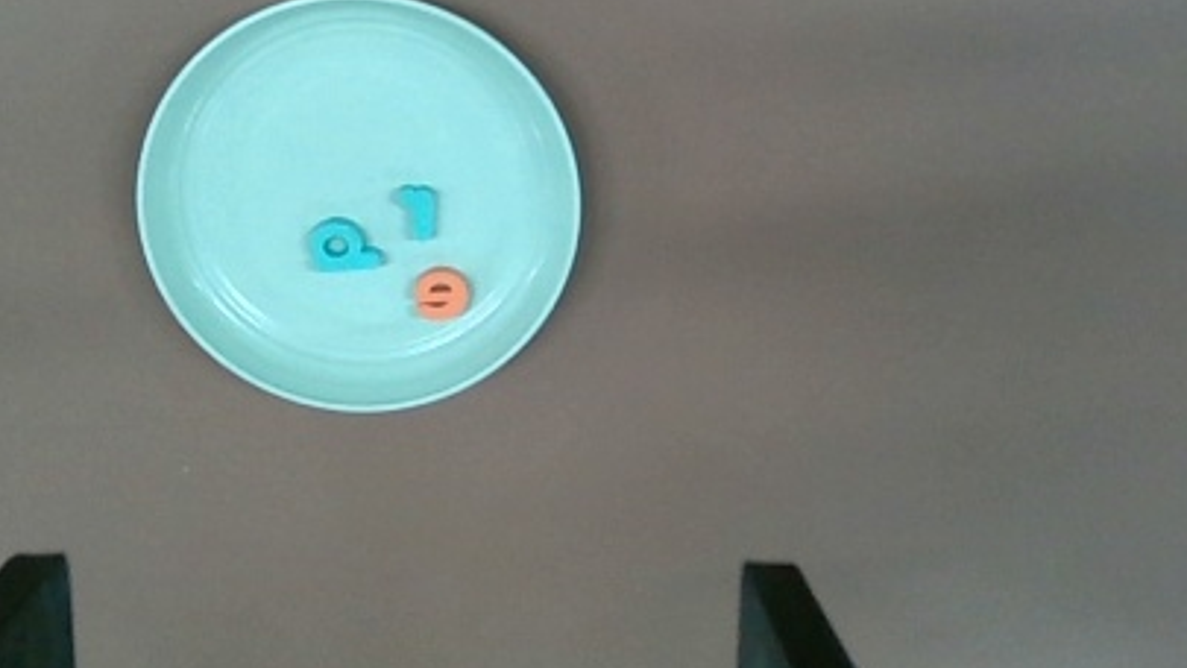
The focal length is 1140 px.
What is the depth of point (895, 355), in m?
0.560
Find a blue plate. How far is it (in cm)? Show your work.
Position in the image: (350, 147)
Endpoints: (139, 202), (578, 202)
Size in pixels = 578 - 139 = 439 px
Actual size ~ 19.8 cm
Depth = focal length * actual size / size in pixels = 1140 * 19.8 / 439 = 51.4 cm
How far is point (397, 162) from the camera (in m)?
0.526
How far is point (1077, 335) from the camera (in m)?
0.558
